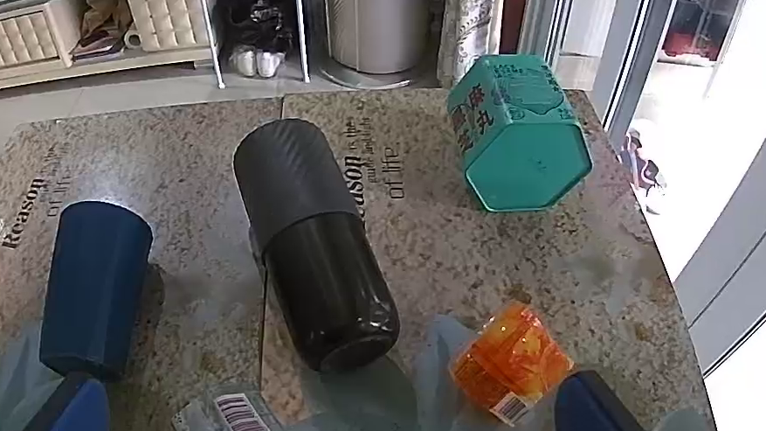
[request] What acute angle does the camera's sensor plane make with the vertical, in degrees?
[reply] ~50 deg
